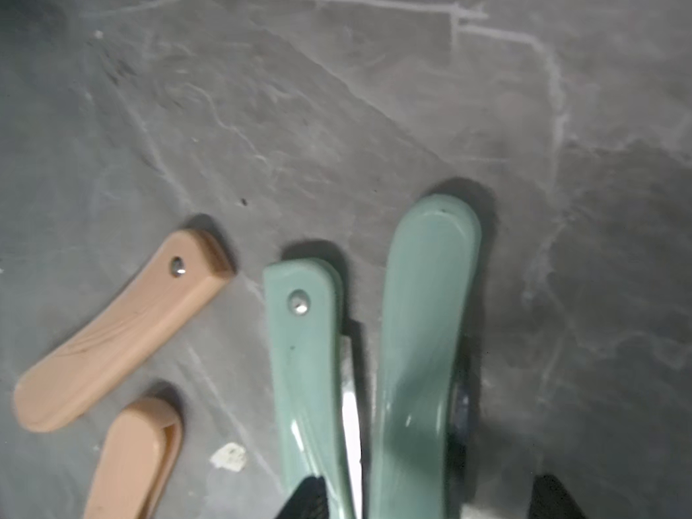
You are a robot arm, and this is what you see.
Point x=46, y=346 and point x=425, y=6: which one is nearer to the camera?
point x=425, y=6
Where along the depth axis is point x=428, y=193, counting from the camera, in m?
0.114 m
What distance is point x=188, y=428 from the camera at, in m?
0.156 m
